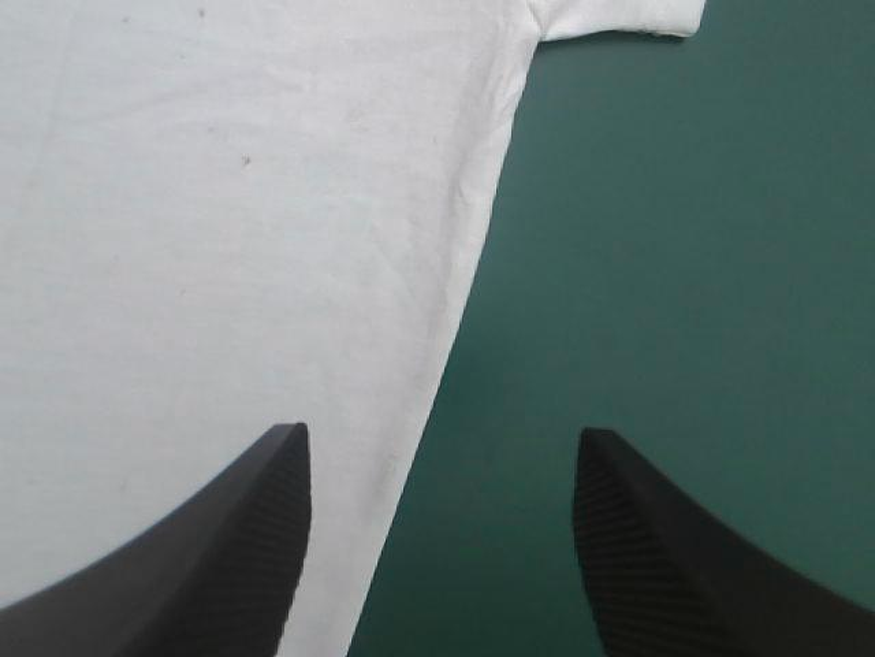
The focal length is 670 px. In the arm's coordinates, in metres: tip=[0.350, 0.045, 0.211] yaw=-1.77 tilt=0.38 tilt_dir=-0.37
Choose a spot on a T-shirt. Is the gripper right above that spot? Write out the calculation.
T-shirt: at (248, 190)
Spot straight below the gripper: (414, 386)
Offset right in the picture ≈ -0.061 m
Offset up in the picture ≈ 0.069 m
Picture right, in the arm's axes = (cos(yaw), sin(yaw)) = (cos(-1.77), sin(-1.77)) = (-0.198, -0.980)
Picture up, in the arm's axes = (-sin(yaw), cos(yaw)) = (0.980, -0.198)
Move = offset right × picture right + offset up × picture up = -0.061 × (-0.198, -0.980) + 0.069 × (0.980, -0.198) = (0.080, 0.046) m
Goal = tip + move = (0.350, 0.045) + (0.080, 0.046) = (0.430, 0.091) m
Distance to move = √(0.080² + 0.046²) = 0.092 m
Lined up (within 0.02 m)? 0.092 ≥ 0.02, so no
